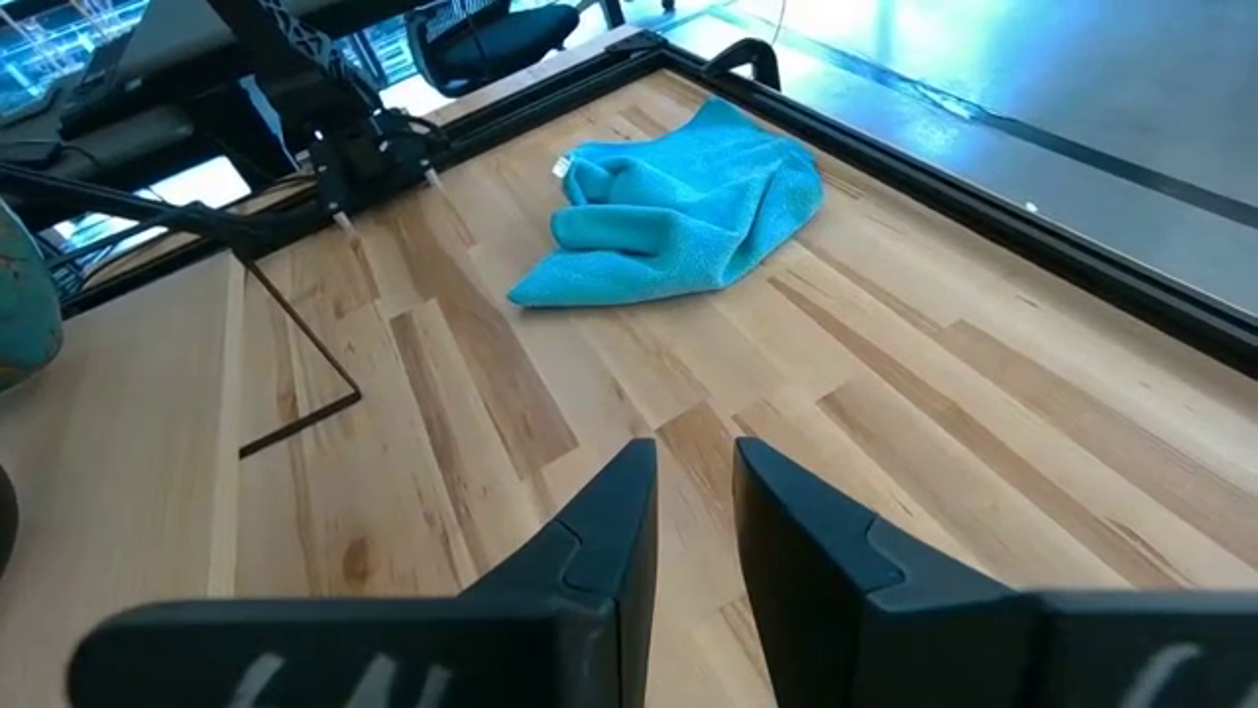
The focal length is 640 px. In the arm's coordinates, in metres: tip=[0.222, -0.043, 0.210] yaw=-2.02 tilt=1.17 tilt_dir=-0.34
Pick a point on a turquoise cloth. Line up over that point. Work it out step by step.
Turquoise cloth: at (692, 199)
Going straight down, the gripper lands: below the picture
Gap right in the picture ~ -0.015 m
Gap up in the picture ~ 0.385 m
Picture right, in the arm's axes = (cos(yaw), sin(yaw)) = (cos(-2.02), sin(-2.02)) = (-0.434, -0.901)
Picture up, in the arm's axes = (-sin(yaw), cos(yaw)) = (0.901, -0.434)
Move = gap right * picture right + gap up * picture up = -0.015 * (-0.434, -0.901) + 0.385 * (0.901, -0.434) = (0.353, -0.154) m
Target = tip + move = (0.222, -0.043) + (0.353, -0.154) = (0.575, -0.197) m
Length of the move = sqrt(0.353**2 + (-0.154)**2) = 0.385 m
Lined up already (within 0.02 m)? 0.385 >= 0.02, so no
